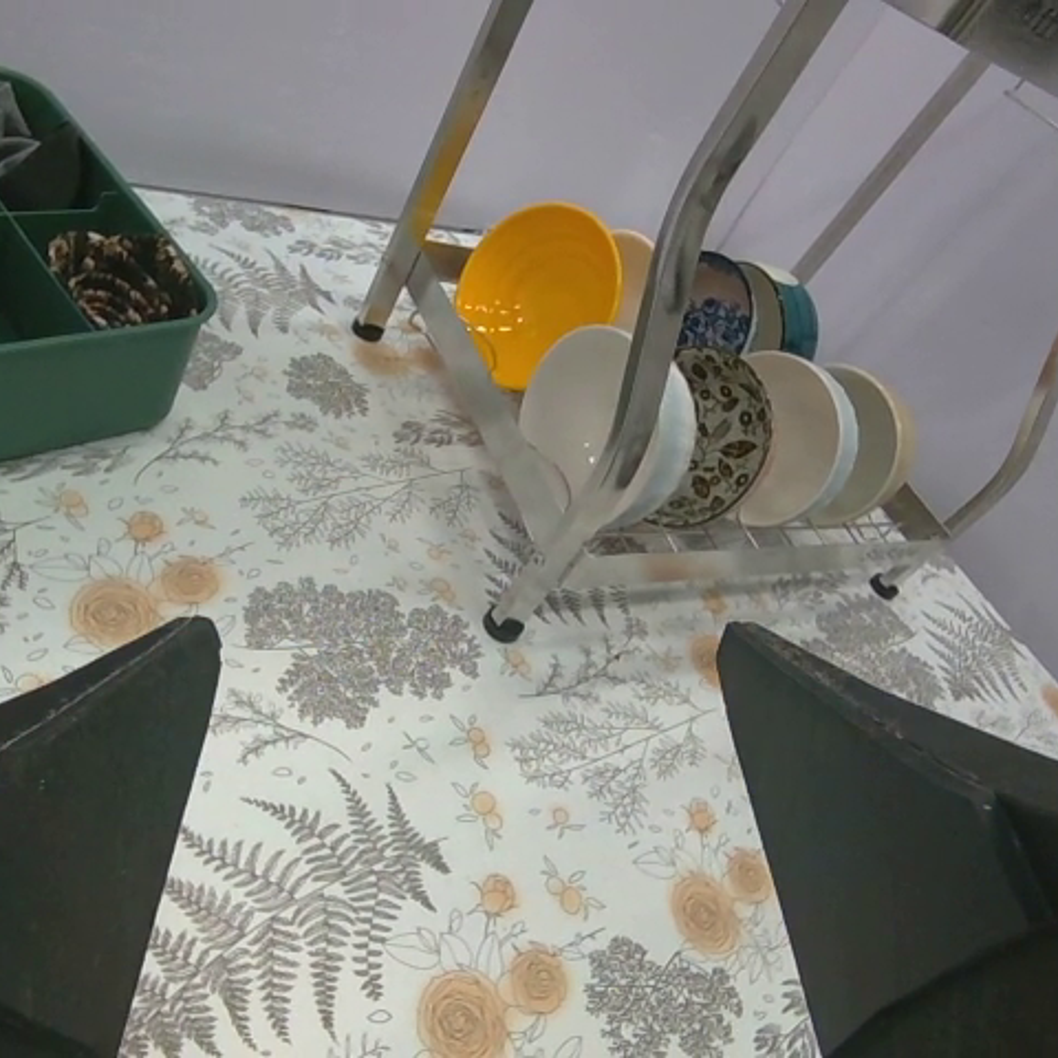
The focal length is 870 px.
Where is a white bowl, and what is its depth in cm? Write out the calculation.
Pixel: (803, 479)
Endpoints: (795, 521), (804, 361)
Apparent span = √((804 - 795)² + (521 - 361)²) = 160 px
Real span ≈ 10.3 cm
Distance = focal length · real span / apparent span = 870 · 10.3 / 160 = 56.0 cm
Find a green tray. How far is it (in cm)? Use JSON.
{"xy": [23, 380], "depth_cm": 38.9}
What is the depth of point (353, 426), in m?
0.560
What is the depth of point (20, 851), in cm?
8.7
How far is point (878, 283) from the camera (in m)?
0.875
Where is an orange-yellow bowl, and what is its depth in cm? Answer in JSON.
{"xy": [543, 276], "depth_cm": 57.9}
